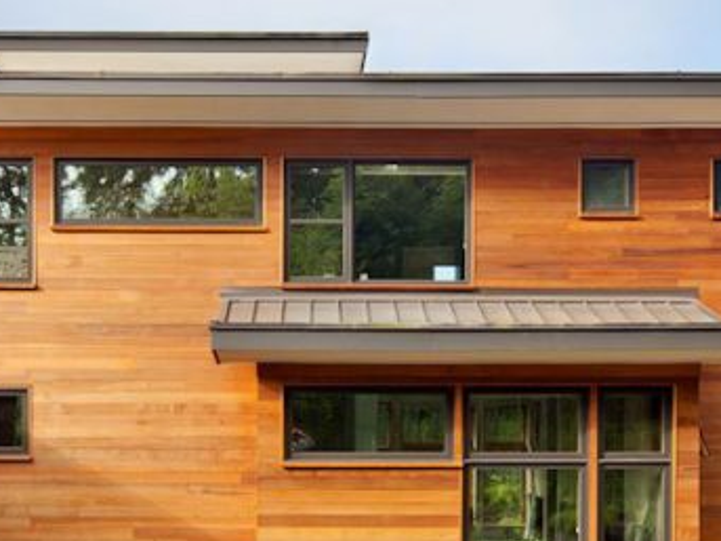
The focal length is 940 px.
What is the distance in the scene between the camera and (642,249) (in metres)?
8.18

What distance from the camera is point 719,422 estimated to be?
25.7ft

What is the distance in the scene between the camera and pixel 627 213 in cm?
824

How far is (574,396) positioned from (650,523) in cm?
117

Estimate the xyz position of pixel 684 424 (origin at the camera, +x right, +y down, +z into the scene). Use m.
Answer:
(2.55, 1.20, 7.12)

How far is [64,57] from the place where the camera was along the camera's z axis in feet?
34.9

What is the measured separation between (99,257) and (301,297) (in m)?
1.87

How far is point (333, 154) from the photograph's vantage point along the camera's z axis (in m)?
8.53

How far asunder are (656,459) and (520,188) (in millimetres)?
2671

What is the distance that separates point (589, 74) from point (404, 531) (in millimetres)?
3968

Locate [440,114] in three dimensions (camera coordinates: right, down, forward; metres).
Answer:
(0.71, -1.30, 8.23)

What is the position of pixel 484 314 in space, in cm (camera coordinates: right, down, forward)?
(98, 35, 733)

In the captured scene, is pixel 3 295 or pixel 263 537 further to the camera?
pixel 3 295

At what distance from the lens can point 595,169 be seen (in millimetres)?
8388

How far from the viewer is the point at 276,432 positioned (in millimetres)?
7377

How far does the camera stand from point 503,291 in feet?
27.0

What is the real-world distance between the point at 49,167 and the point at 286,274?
2.26m

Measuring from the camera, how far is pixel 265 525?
7302 mm

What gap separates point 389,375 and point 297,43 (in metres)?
4.45
